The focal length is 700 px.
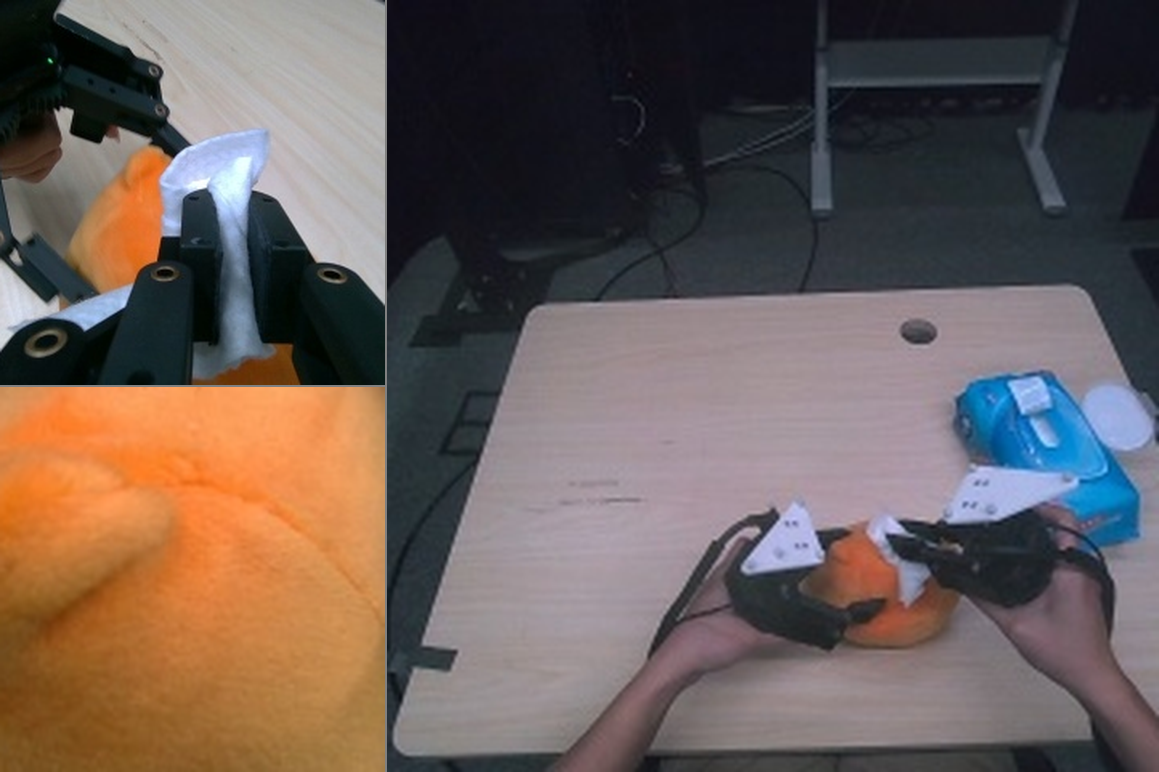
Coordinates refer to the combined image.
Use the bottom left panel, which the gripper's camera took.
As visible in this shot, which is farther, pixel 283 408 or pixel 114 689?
pixel 283 408

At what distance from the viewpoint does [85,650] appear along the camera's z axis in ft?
0.21

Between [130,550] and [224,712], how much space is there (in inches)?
0.66

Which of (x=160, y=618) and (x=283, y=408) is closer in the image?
(x=160, y=618)

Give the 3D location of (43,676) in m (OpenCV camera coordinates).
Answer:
(-0.014, 0.009, 0.064)

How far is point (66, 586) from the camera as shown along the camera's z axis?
6.2 cm

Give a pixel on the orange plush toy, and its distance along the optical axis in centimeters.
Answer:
(150, 618), 6.4 centimeters

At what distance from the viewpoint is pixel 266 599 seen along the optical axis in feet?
0.22

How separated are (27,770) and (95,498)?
26mm

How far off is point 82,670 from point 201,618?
1.2cm

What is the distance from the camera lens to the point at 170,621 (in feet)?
0.21

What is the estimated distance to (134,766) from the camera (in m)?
0.07

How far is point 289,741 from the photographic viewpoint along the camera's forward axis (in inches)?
2.70

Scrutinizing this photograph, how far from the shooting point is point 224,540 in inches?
2.64

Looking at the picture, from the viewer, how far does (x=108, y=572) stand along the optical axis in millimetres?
63

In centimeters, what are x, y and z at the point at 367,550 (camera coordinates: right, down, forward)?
(1.8, -0.3, 7.8)

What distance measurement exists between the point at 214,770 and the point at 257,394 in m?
0.05
